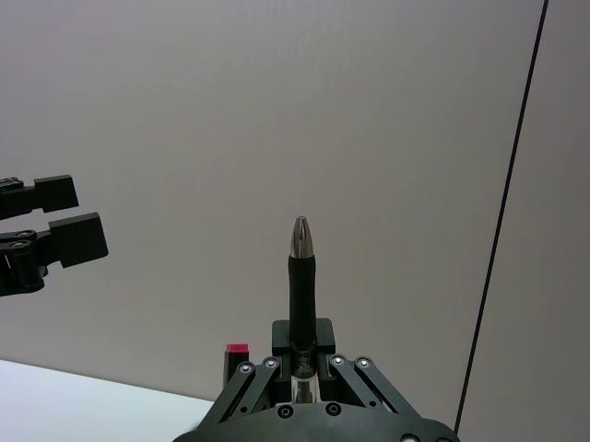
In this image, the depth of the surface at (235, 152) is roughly 38.6 centimeters.
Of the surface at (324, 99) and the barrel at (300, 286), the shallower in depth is the barrel at (300, 286).
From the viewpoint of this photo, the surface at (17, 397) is 37.0 centimeters away.
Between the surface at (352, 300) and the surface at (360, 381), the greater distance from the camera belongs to the surface at (352, 300).
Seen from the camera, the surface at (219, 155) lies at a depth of 38.8 centimeters.
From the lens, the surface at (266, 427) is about 9.1 centimeters away.
